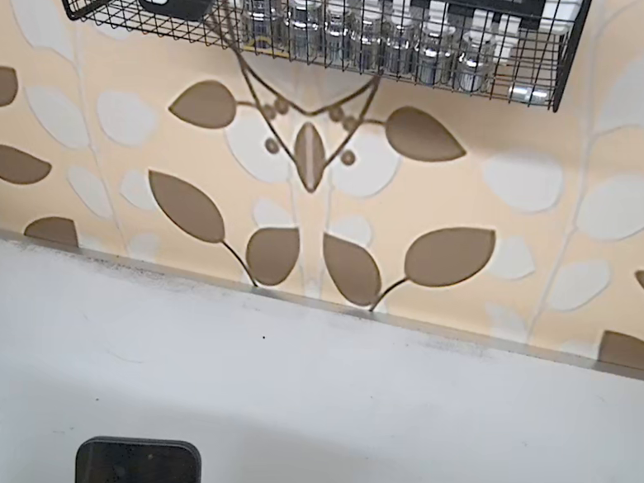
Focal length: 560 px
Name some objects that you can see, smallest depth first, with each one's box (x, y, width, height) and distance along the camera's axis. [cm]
1. small glass bottle: [454, 10, 41, 83]; 35.4 cm
2. small glass bottle: [417, 1, 40, 84]; 35.5 cm

